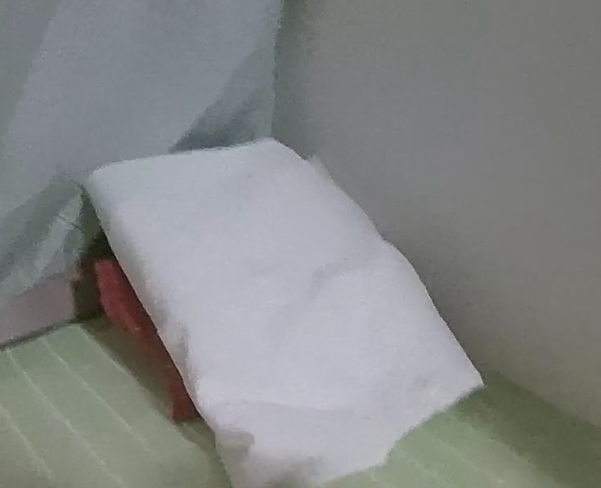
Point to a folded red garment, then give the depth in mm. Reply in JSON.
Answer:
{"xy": [134, 316], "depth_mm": 526}

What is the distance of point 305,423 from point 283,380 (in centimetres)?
3.8

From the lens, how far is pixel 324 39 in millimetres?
638

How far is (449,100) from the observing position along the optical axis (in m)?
0.559

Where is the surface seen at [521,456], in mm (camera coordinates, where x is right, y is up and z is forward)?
(203, -180, 495)

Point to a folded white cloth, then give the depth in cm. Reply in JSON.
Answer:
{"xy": [281, 308], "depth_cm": 50.2}

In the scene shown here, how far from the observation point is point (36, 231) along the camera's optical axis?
19.62 inches

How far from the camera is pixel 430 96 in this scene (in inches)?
22.45

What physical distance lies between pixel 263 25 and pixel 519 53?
0.879 ft

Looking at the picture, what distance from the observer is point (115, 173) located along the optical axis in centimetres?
54.5

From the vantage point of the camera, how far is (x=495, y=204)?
55.1cm

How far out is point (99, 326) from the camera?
0.596 meters

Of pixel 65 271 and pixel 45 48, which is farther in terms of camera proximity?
pixel 65 271

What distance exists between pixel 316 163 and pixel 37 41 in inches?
13.75

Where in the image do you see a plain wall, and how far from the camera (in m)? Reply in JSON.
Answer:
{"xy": [592, 96], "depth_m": 0.458}

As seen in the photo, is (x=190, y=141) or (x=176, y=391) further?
(x=190, y=141)

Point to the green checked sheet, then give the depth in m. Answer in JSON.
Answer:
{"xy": [77, 472], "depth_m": 0.405}

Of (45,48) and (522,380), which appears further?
(522,380)

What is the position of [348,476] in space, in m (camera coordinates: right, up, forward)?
(0.041, -0.178, 0.446)

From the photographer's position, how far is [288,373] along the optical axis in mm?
469

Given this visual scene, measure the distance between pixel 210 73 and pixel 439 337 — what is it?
0.336 meters
